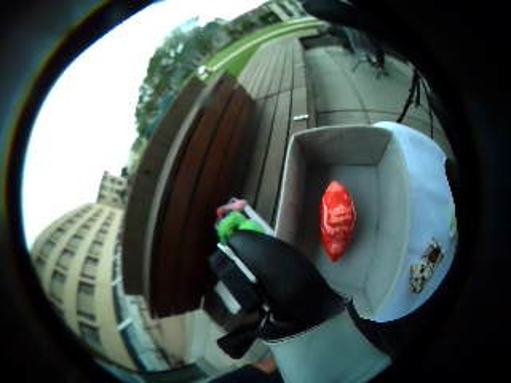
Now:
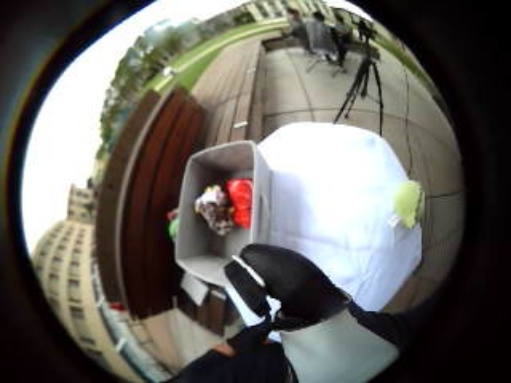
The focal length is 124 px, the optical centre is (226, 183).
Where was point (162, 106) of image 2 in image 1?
[210, 92]
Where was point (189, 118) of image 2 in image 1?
[240, 106]
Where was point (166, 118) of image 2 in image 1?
[215, 105]
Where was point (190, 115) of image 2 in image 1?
[242, 103]
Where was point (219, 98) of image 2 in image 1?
[268, 90]
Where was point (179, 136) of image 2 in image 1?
[228, 125]
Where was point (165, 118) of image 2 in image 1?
[214, 105]
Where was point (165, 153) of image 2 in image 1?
[213, 143]
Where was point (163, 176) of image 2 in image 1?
[210, 167]
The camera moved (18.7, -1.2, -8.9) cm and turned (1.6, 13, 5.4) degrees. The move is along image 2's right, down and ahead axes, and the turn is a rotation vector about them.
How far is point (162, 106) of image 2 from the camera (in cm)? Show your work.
Match in image 1: (210, 92)
Lens distortion: too large to triangulate
Depth by eye ~ 92.7 cm
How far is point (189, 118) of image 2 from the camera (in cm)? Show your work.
Match in image 1: (240, 106)
Lens distortion: too large to triangulate
Depth by eye ~ 113.8 cm
